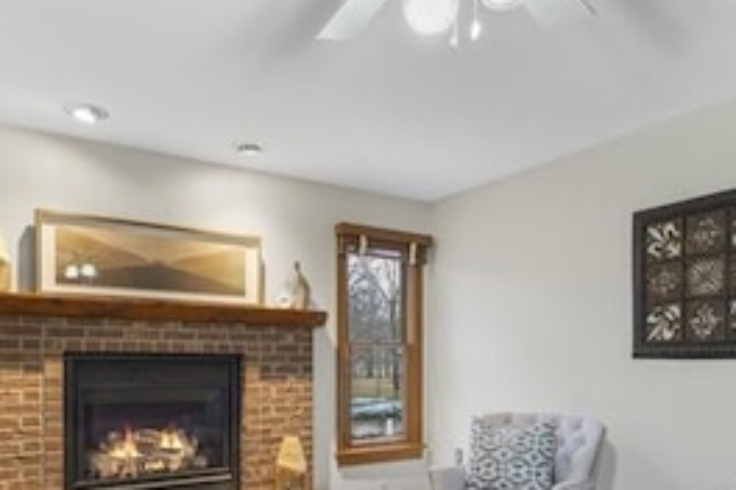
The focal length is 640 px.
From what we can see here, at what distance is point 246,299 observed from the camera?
4033mm

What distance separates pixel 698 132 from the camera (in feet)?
11.1

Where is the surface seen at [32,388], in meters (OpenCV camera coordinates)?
(-1.78, 0.79, 3.32)

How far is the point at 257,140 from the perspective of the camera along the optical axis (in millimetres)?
3787

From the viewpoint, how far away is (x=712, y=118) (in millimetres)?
3323

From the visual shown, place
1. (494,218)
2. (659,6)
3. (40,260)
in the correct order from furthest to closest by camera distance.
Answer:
1. (494,218)
2. (40,260)
3. (659,6)

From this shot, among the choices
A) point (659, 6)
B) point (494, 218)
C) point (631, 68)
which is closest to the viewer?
point (659, 6)

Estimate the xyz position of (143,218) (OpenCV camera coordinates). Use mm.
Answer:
(-1310, -101, 3875)

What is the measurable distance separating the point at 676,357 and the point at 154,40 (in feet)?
9.27

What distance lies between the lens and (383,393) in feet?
15.3

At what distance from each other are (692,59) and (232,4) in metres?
1.89

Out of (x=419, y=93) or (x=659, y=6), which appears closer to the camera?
(x=659, y=6)

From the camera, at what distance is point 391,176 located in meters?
4.50

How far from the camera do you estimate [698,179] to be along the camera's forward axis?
10.9 feet

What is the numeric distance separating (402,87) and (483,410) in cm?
232

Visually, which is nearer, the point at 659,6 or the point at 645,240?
the point at 659,6

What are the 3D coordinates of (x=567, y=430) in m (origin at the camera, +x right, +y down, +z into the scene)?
(1.12, 1.05, 3.38)

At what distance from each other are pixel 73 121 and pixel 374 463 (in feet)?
9.36

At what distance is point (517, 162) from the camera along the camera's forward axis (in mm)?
4206

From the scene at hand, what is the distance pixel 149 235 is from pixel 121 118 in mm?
680

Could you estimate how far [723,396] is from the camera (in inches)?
118

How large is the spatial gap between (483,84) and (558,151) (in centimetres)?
110

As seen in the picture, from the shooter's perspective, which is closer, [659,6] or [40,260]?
[659,6]
